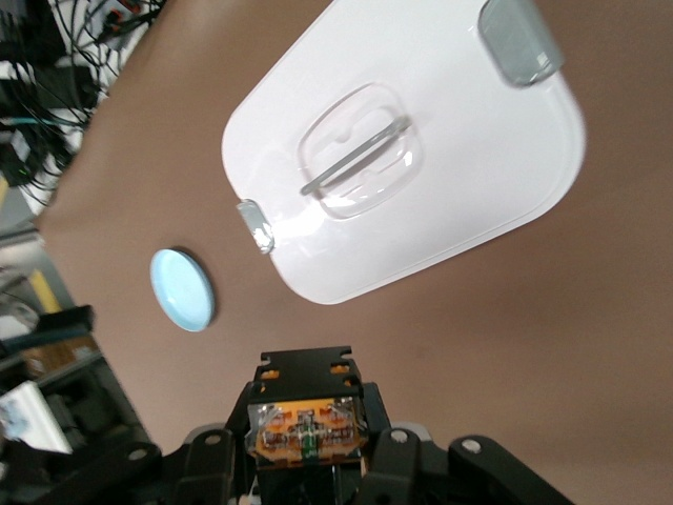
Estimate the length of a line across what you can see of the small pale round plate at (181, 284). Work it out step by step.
Physical size ≈ 18.6 cm
Edge pixels: (163, 250), (202, 329)
Size in the image = √((202 - 163)² + (329 - 250)²) = 88 px
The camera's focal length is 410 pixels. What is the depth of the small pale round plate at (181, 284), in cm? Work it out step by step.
Distance = focal length × physical size / size in the image = 410 × 18.6 / 88 = 86.7 cm
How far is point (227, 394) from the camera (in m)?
0.919
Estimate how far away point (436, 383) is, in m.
0.593
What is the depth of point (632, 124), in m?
0.378
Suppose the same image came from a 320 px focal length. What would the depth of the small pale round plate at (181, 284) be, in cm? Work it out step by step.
Distance = focal length × physical size / size in the image = 320 × 18.6 / 88 = 67.6 cm
